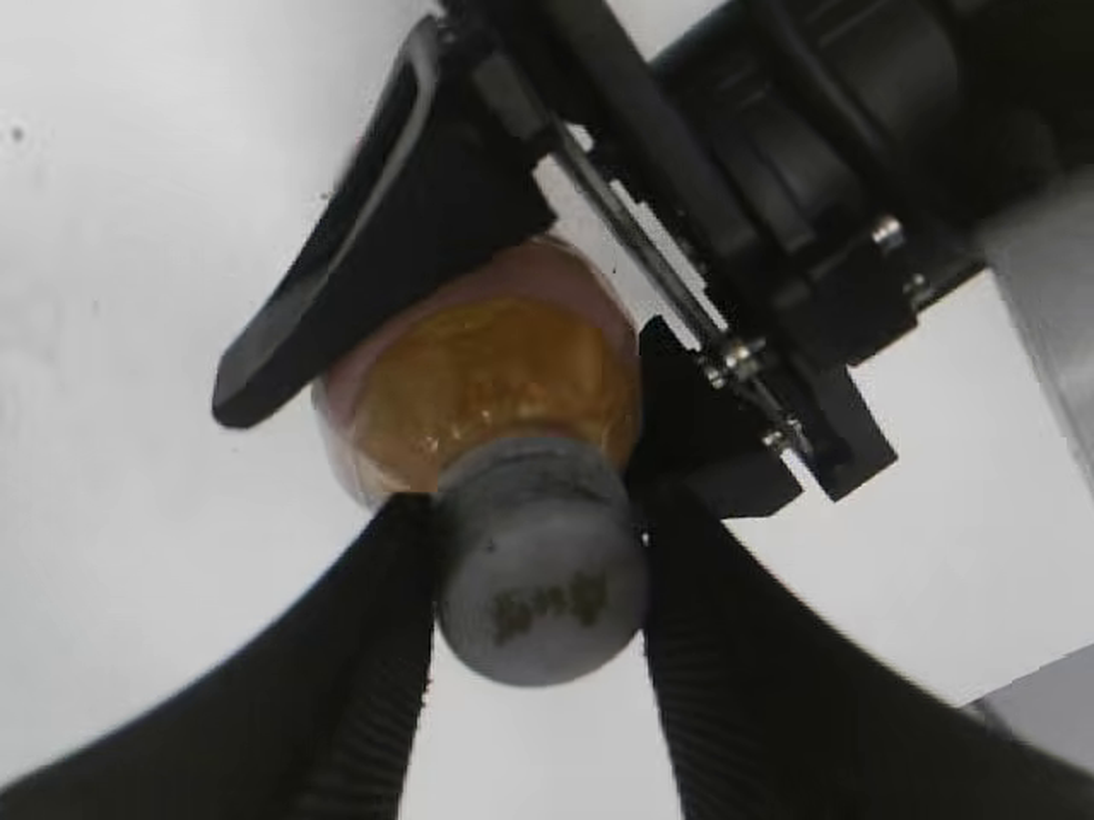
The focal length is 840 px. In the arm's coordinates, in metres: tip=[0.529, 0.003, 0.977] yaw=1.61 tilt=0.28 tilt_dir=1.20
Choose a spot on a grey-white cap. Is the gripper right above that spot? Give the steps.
Grey-white cap: at (539, 583)
Where the gripper would land: (542, 554)
Offset right in the image ≈ -0.005 m
Offset up in the image ≈ 0.009 m (measured in the arm's xy plane; from this camera angle, the point appears below the landing spot)
Image right, in the arm's axes = (cos(yaw), sin(yaw)) = (cos(1.61), sin(1.61)) = (-0.039, 0.999)
Image up, in the arm's axes = (-sin(yaw), cos(yaw)) = (-0.999, -0.039)
Move = offset right × image right + offset up × image up = -0.005 × (-0.039, 0.999) + 0.009 × (-0.999, -0.039) = (-0.009, -0.005) m
Goal = tip + move = (0.529, 0.003) + (-0.009, -0.005) = (0.520, -0.002) m
Distance to move = √((-0.009)² + (-0.005)²) = 0.010 m
Lined up (within 0.02 m)? 0.010 < 0.02, so yes
